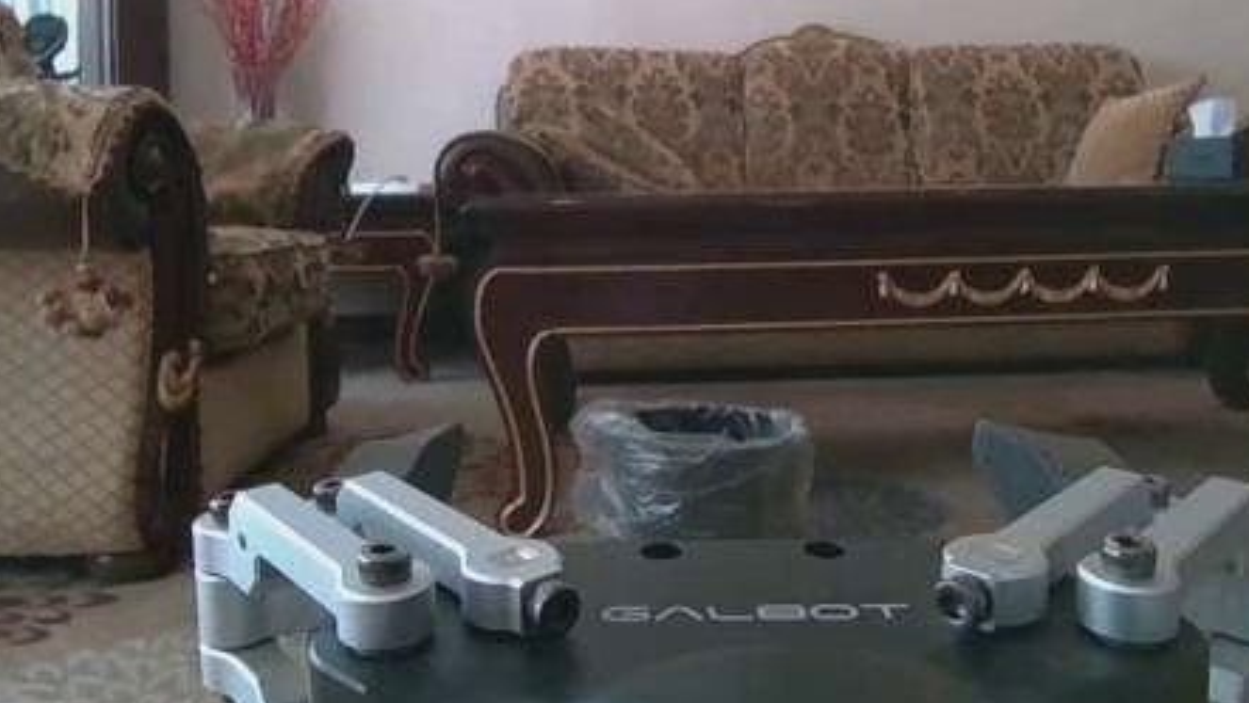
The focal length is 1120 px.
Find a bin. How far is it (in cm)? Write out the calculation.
Location: (690, 467)
Edges: (580, 471), (812, 471)
Span in pixels = 812 - 580 = 232 px
Real span ≈ 24.5 cm
Depth = focal length * real span / span in pixels = 1120 * 24.5 / 232 = 118.3 cm
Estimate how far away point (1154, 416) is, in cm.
236.1
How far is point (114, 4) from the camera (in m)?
3.293
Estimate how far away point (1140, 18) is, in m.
3.819
